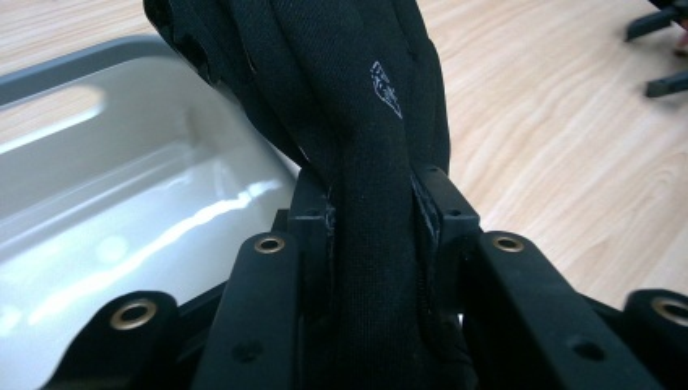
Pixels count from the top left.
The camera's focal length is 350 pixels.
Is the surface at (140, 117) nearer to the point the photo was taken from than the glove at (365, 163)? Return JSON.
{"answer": false}
